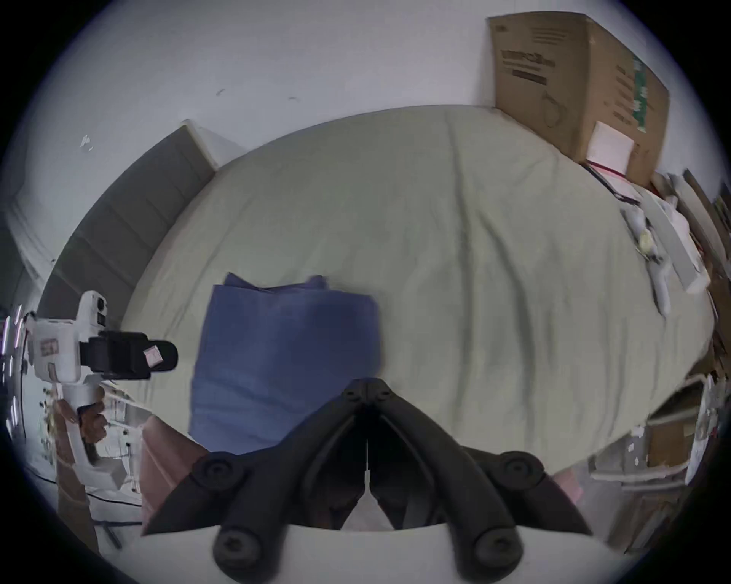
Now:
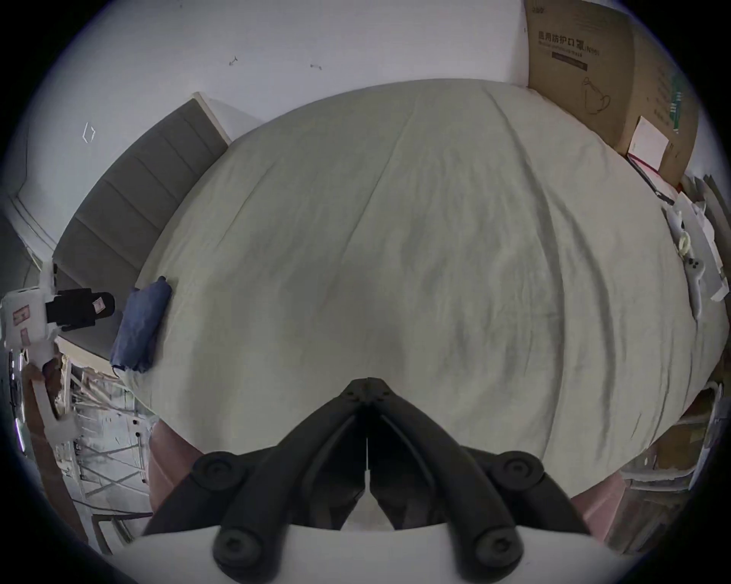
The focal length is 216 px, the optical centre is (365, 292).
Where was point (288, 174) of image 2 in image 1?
[263, 206]
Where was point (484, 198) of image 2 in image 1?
[412, 223]
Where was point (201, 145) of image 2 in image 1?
[191, 170]
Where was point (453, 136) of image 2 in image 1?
[400, 167]
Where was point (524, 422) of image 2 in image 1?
[428, 405]
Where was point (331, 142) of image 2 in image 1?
[300, 177]
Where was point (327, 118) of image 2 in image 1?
[301, 150]
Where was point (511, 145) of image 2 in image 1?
[452, 170]
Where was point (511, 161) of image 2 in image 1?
[447, 185]
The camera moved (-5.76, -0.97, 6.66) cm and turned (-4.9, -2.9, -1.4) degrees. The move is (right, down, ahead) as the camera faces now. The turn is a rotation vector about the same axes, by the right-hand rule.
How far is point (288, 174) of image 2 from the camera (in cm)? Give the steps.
In image 1: (263, 206)
Lens distortion: too large to triangulate
Estimated depth ~ 35.9 cm
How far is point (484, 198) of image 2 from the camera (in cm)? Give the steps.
In image 1: (412, 223)
Lens distortion: too large to triangulate
Estimated depth ~ 21.7 cm
